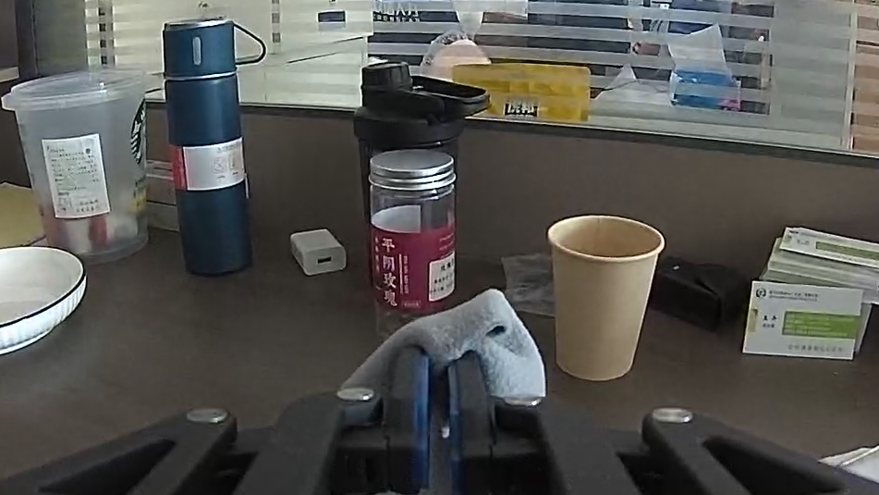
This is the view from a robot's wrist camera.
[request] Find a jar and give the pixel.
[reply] column 411, row 240
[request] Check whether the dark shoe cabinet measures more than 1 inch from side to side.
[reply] not in view
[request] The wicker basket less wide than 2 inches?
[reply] wicker basket not found
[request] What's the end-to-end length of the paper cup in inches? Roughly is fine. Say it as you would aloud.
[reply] five inches
